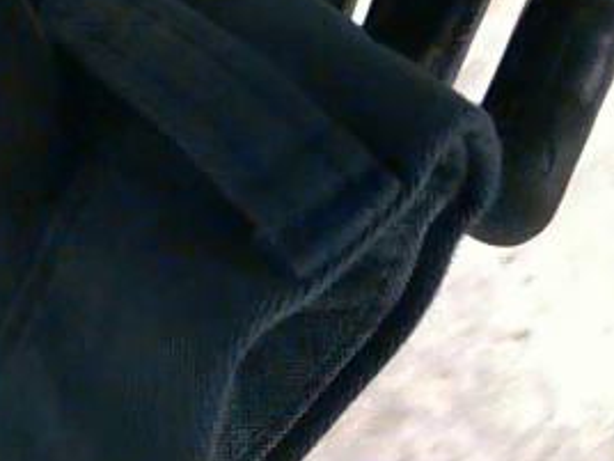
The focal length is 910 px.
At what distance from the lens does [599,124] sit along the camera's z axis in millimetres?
744

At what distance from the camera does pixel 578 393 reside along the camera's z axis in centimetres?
68.2

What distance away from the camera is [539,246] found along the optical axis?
72.0cm

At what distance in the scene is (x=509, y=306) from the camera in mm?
709

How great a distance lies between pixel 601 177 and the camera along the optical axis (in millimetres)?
728

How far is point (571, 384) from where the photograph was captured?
68.5cm
